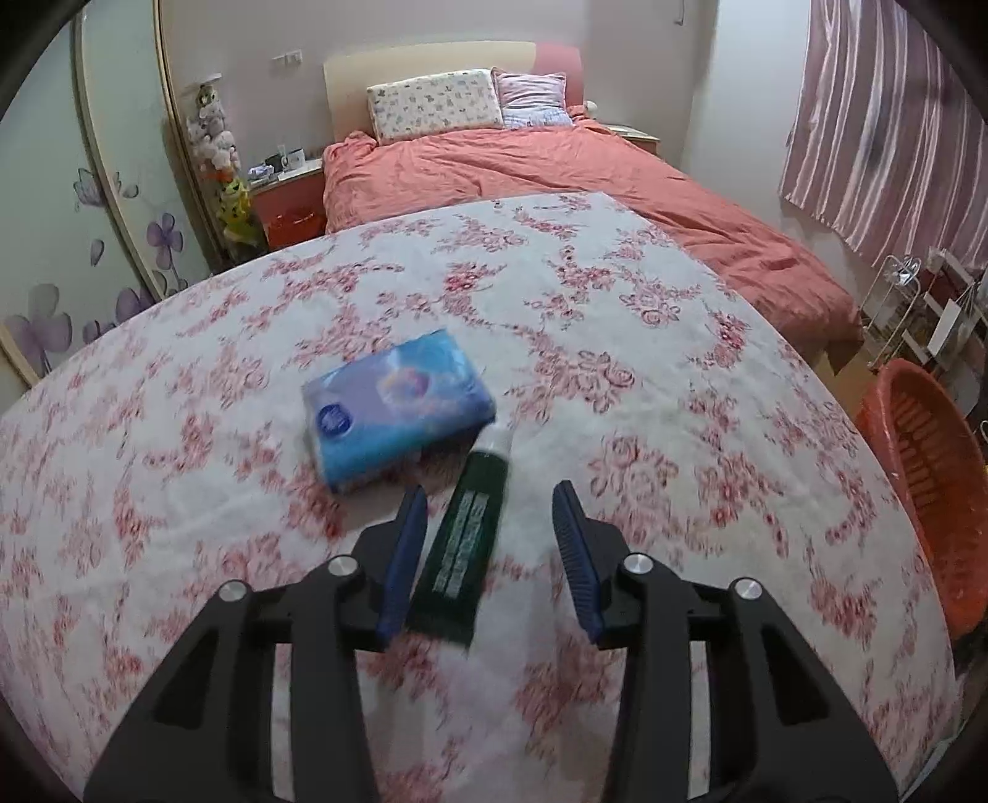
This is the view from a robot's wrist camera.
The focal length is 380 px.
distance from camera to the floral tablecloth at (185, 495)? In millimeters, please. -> Approx. 134 mm
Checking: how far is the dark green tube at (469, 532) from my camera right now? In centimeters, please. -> Approx. 11.8 cm
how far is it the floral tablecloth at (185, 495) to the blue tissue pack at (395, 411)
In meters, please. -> Approx. 0.118 m
